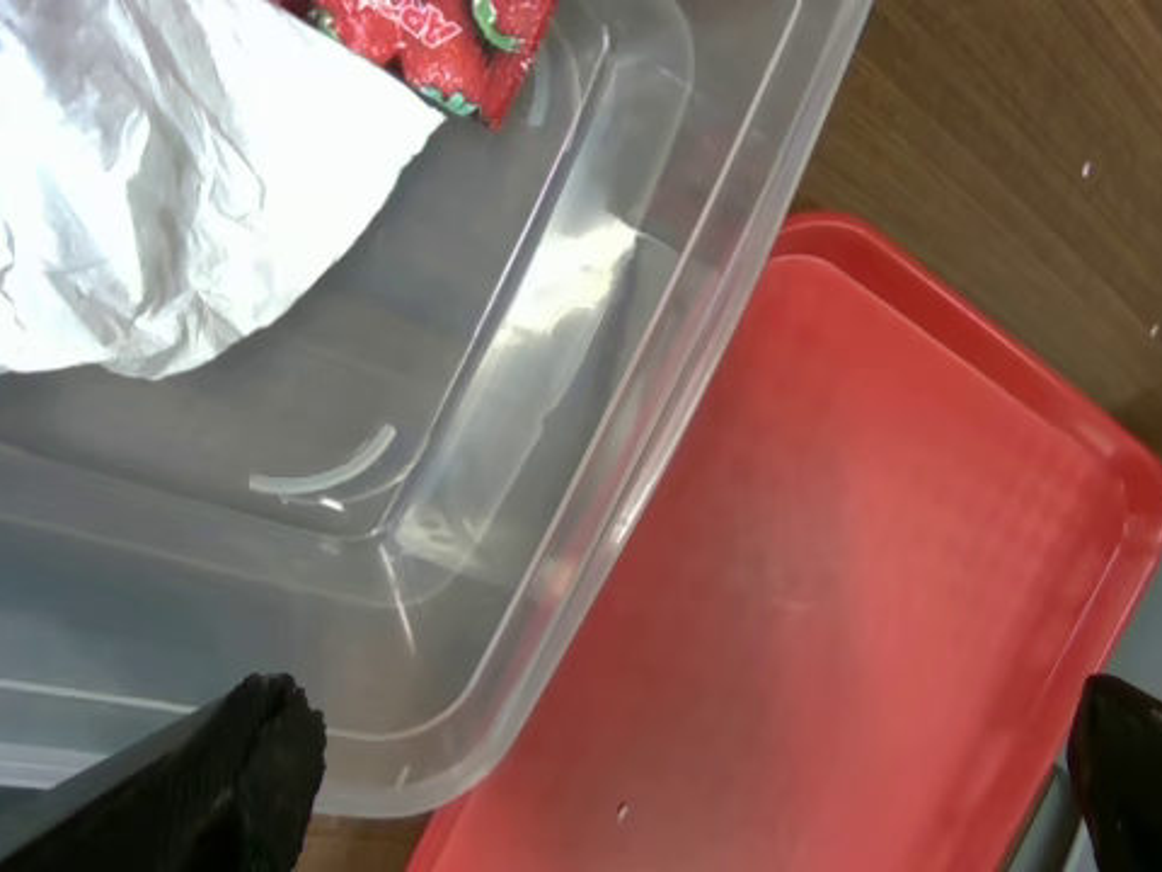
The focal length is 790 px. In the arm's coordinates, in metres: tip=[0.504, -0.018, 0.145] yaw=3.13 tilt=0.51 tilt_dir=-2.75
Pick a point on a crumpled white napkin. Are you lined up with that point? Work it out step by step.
Crumpled white napkin: pixel (117, 197)
Where the gripper would land: (559, 563)
Error right in the image ≈ -0.066 m
Error up in the image ≈ 0.062 m
Image right, in the arm's axes = (cos(yaw), sin(yaw)) = (cos(3.13), sin(3.13)) = (-1.000, 0.012)
Image up, in the arm's axes = (-sin(yaw), cos(yaw)) = (-0.012, -1.000)
Move = error right * image right + error up * image up = -0.066 * (-1.000, 0.012) + 0.062 * (-0.012, -1.000) = (0.065, -0.063) m
New position = tip + move = (0.504, -0.018) + (0.065, -0.063) = (0.569, -0.081) m
Distance to move = sqrt(0.065^2 + (-0.063)^2) = 0.091 m
Lined up (within 0.02 m)? 0.091 >= 0.02, so no
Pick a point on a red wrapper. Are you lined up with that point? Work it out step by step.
Red wrapper: pixel (432, 37)
Where the gripper would land: (559, 563)
Error right in the image ≈ -0.001 m
Error up in the image ≈ 0.100 m
Image right, in the arm's axes = (cos(yaw), sin(yaw)) = (cos(3.13), sin(3.13)) = (-1.000, 0.012)
Image up, in the arm's axes = (-sin(yaw), cos(yaw)) = (-0.012, -1.000)
Move = error right * image right + error up * image up = -0.001 * (-1.000, 0.012) + 0.100 * (-0.012, -1.000) = (0.000, -0.100) m
New position = tip + move = (0.504, -0.018) + (0.000, -0.100) = (0.504, -0.118) m
Distance to move = sqrt(0.000^2 + (-0.100)^2) = 0.100 m
Lined up (within 0.02 m)? 0.100 >= 0.02, so no
